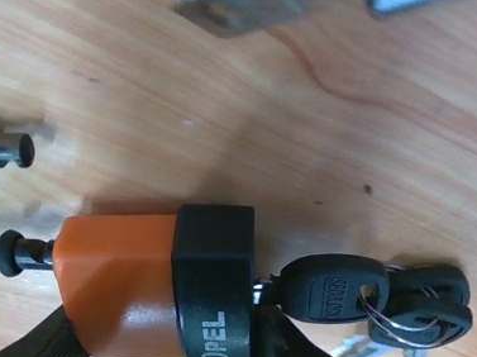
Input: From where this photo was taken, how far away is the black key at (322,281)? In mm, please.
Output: 123 mm
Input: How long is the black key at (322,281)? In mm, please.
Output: 26 mm
